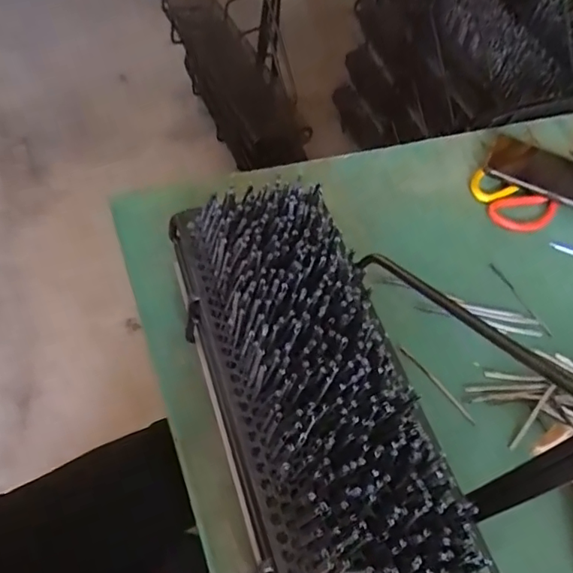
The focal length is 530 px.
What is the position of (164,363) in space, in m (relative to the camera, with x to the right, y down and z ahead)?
(-0.118, 0.075, 0.503)

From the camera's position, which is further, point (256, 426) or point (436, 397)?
point (436, 397)

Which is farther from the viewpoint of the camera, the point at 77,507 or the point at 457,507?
the point at 77,507

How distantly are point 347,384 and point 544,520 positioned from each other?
24.3 centimetres

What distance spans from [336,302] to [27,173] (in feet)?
4.372

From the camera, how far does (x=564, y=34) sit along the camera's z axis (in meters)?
1.134

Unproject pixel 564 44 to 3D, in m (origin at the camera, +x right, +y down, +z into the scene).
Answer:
(0.543, -0.470, 1.108)

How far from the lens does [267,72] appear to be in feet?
4.731

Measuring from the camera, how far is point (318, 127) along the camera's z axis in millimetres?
1750

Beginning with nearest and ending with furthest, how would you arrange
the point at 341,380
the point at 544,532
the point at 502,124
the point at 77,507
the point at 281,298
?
the point at 341,380 < the point at 281,298 < the point at 544,532 < the point at 77,507 < the point at 502,124

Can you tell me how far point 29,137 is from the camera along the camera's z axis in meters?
1.473

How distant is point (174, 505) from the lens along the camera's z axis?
0.546 metres

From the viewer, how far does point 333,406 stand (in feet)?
1.142

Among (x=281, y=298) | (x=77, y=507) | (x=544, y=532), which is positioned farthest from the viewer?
(x=77, y=507)

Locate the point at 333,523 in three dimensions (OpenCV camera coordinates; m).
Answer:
(0.028, 0.141, 0.307)

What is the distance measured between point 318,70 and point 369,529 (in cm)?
161.4

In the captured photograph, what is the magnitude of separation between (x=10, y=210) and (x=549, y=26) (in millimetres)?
1381

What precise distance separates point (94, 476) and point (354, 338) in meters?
0.317

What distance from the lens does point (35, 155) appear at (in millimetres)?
1459

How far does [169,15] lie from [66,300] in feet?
2.783

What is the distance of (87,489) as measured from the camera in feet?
1.682

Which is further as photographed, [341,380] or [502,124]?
[502,124]

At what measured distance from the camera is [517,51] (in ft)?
3.516
